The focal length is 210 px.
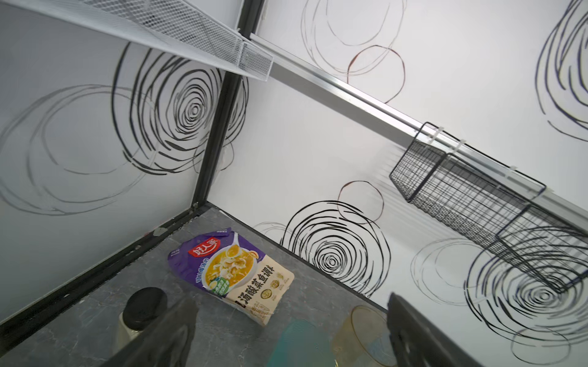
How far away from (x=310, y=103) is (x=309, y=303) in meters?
0.447

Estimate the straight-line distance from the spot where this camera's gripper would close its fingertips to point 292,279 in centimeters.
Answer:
41.2

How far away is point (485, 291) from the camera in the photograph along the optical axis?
53.4 cm

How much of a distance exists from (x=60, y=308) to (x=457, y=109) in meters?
0.764

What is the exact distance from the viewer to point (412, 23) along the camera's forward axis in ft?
1.340

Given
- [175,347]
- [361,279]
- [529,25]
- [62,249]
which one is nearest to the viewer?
[175,347]

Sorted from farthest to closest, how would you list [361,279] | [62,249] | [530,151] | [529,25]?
[361,279] > [530,151] > [529,25] > [62,249]

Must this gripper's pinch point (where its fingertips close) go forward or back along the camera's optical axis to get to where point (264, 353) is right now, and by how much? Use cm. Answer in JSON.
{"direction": "forward", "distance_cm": 25.7}

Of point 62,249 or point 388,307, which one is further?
point 62,249

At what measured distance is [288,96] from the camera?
0.518 m

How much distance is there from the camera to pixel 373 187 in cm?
53.3

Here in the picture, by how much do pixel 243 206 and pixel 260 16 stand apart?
457 mm

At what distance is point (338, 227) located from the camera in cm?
58.7

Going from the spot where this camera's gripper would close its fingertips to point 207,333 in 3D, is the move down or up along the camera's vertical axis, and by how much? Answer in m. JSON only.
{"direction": "down", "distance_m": 0.178}

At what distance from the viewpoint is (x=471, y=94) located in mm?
417

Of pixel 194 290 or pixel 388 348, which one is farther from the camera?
pixel 194 290

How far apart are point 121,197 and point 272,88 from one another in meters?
0.393

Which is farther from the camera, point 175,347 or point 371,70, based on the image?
point 371,70

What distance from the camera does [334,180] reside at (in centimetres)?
55.3

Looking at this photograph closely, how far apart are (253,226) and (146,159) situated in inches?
13.20

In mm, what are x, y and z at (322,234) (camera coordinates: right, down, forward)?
(88, 135, 601)

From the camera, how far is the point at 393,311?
0.089 m

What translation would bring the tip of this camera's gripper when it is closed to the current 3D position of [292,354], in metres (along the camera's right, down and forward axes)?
(0.000, 0.153, 0.169)

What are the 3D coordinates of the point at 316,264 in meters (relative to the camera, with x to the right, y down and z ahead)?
(0.073, 0.226, 0.624)

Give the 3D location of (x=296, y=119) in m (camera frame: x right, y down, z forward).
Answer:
(0.012, -0.159, 0.531)

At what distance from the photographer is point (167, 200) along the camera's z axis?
1.659 ft

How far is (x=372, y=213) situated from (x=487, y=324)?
0.415 meters
